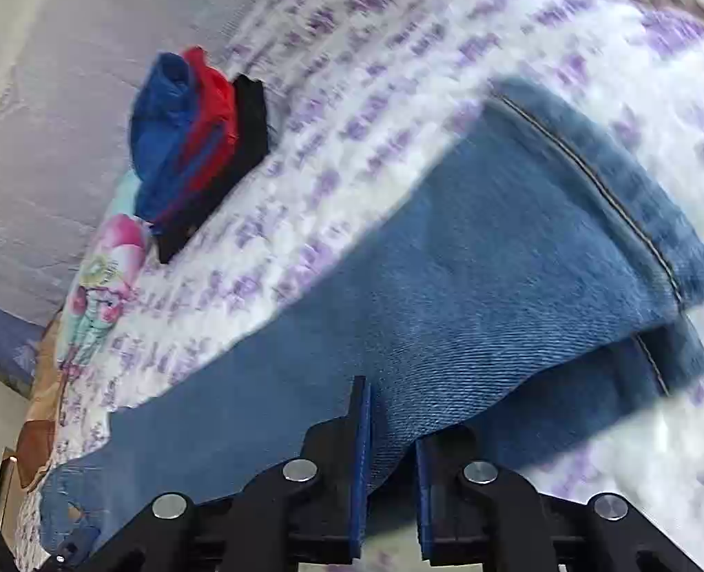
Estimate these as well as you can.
(1) Tell me the distance from the viewpoint to pixel (499, 12). Reply in plain English.
Solution: About 27.2 centimetres from the camera.
(2) Tell me the distance from the viewpoint to pixel (512, 14). Reply in plain English.
Solution: About 25.5 centimetres from the camera.
(3) Tell me the distance from the viewpoint to pixel (543, 1). Reply in plain English.
Solution: About 23.6 centimetres from the camera.
(4) Tell me the distance from the viewpoint to pixel (191, 491). Reply in plain English.
Solution: About 21.6 centimetres from the camera.
(5) Tell me the distance from the viewpoint to pixel (658, 463). Reply in plain English.
Solution: About 7.9 centimetres from the camera.
(6) Tell me the distance from the viewpoint to pixel (561, 325). Reply in plain English.
Solution: About 9.6 centimetres from the camera.
(7) what depth is pixel (660, 456) at
Reply in plain English.
Solution: It's roughly 8.0 centimetres from the lens.
